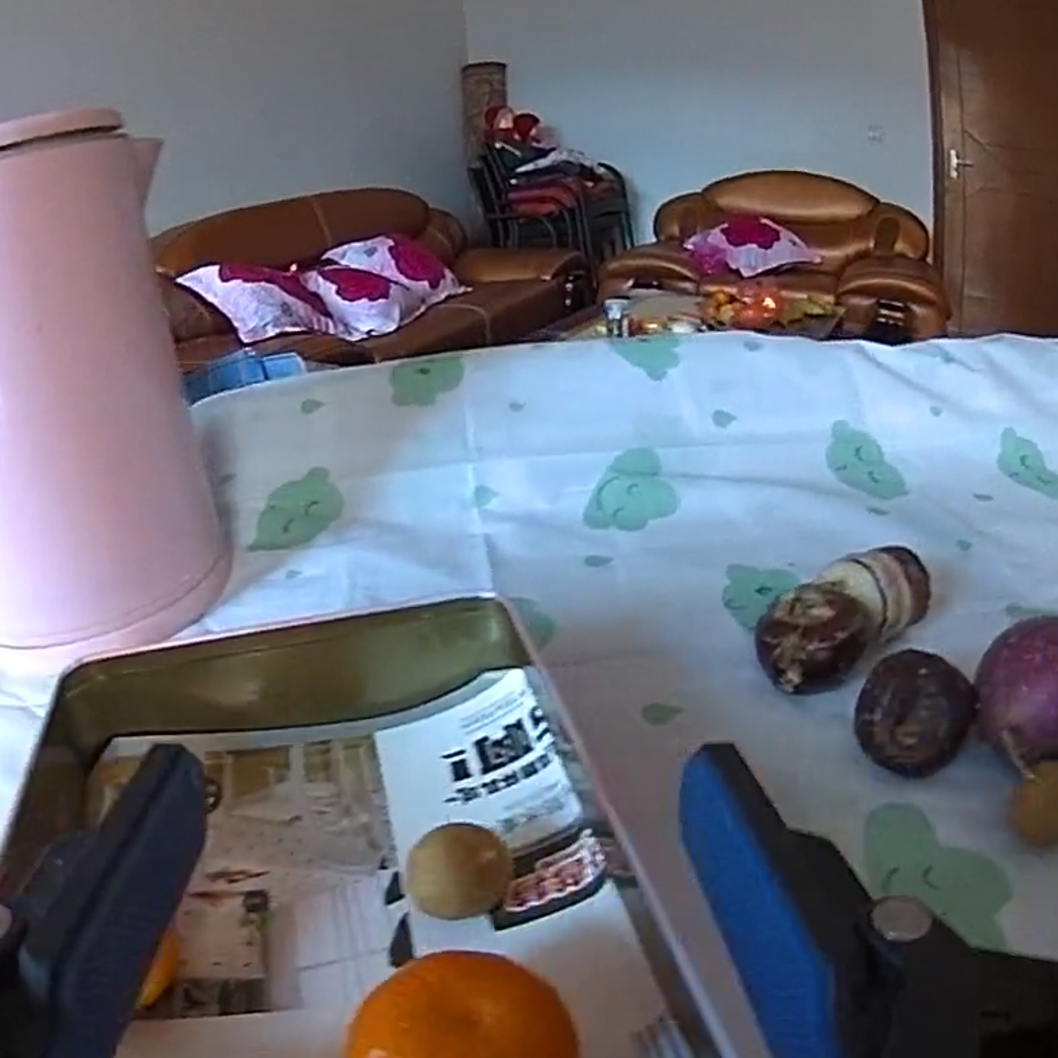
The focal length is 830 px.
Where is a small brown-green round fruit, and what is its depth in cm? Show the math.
Location: (459, 871)
Edges: (404, 871), (512, 871)
Span in pixels = 512 − 404 = 108 px
True span ≈ 2.7 cm
Distance from the camera = focal length × true span / span in pixels = 830 × 2.7 / 108 = 20.8 cm
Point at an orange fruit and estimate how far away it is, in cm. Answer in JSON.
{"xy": [459, 1054], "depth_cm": 13.1}
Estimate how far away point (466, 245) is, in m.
3.847
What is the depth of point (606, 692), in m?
0.282
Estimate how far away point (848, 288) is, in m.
2.966
